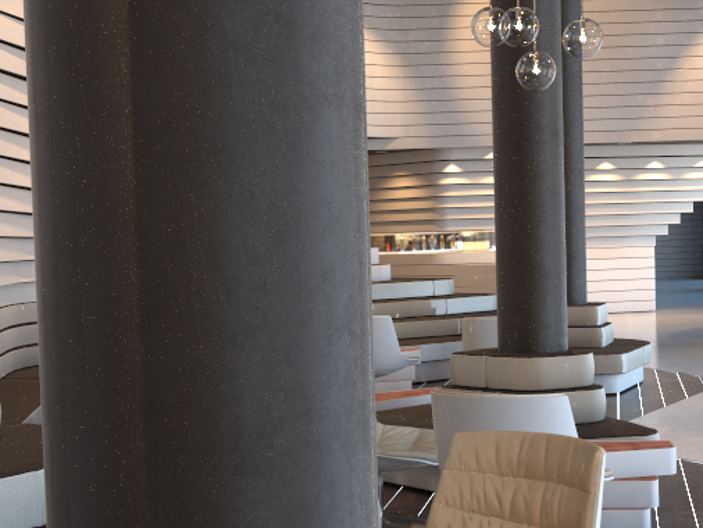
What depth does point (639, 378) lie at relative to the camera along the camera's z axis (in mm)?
10738

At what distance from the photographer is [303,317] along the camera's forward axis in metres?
1.25

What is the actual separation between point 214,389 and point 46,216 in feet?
0.86

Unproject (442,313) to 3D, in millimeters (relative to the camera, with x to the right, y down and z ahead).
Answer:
(914, 499, 12315)

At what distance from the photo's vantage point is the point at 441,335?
11.9 metres

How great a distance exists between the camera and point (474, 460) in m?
3.59

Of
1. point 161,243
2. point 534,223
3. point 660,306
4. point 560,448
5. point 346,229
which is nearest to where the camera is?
point 161,243

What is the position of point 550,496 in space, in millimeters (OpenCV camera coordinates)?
(561, 656, 3434)

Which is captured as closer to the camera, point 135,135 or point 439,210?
point 135,135

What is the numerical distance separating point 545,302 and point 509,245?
356 mm

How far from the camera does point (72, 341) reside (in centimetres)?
125

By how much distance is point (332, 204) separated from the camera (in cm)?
128

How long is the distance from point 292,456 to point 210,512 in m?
0.10

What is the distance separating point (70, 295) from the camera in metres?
1.25

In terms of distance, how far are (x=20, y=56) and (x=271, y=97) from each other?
7.52m

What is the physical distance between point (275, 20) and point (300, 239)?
220 mm

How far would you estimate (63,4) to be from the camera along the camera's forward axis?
4.07 ft

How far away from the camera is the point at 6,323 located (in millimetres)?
9477

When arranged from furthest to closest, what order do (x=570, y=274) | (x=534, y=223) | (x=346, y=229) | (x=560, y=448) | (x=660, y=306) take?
(x=660, y=306), (x=570, y=274), (x=534, y=223), (x=560, y=448), (x=346, y=229)

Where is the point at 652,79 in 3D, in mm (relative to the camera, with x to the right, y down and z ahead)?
(4561, -2786, 18721)

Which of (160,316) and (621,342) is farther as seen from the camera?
(621,342)

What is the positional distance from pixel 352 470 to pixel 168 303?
27cm

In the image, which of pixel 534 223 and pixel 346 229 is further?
pixel 534 223
